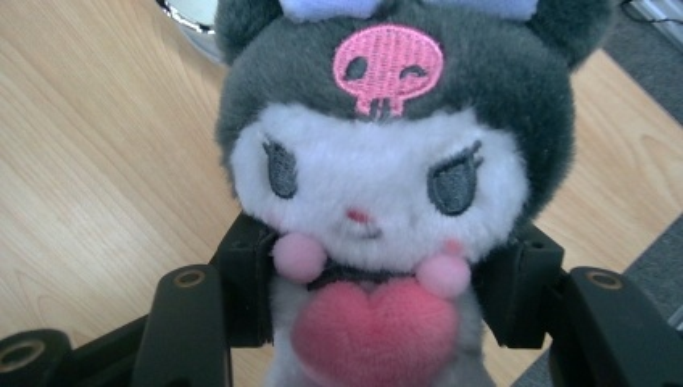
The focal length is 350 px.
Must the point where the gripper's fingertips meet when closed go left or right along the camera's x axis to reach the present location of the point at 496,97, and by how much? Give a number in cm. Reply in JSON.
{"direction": "right", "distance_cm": 1.9}

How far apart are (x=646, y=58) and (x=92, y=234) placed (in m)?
1.278

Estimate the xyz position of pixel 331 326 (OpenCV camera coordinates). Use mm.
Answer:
(-2, 26, 67)

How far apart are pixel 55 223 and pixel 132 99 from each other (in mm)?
126

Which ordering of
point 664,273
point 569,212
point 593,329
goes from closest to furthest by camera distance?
point 593,329 → point 569,212 → point 664,273

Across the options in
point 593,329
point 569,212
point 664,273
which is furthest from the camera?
point 664,273

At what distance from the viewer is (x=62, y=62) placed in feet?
0.994

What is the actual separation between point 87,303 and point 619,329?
36.4 cm

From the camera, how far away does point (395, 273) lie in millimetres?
74

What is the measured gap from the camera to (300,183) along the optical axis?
70mm

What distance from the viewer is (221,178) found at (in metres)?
0.300

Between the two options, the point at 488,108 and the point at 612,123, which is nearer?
the point at 488,108

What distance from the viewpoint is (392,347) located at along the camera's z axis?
6.4 centimetres

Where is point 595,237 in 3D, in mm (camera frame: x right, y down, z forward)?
(218, 38, 298)

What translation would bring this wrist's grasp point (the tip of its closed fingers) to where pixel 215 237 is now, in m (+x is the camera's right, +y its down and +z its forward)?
(-0.116, 0.032, 0.186)

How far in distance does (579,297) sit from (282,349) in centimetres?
5.8

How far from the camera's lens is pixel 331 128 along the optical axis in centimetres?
6.6

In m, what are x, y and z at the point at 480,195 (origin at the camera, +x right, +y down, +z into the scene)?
(0.027, 0.001, 0.067)

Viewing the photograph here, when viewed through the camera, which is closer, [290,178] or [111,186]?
[290,178]

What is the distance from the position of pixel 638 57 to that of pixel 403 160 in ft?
4.022

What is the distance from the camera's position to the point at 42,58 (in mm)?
303

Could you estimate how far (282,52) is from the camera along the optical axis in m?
0.066

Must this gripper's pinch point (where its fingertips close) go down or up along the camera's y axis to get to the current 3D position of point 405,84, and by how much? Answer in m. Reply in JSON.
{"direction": "up", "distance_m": 0.026}

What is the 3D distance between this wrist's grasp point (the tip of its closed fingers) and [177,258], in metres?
0.243

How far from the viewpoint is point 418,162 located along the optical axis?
0.214 ft

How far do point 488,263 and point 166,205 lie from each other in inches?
11.25

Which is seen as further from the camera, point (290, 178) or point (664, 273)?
point (664, 273)
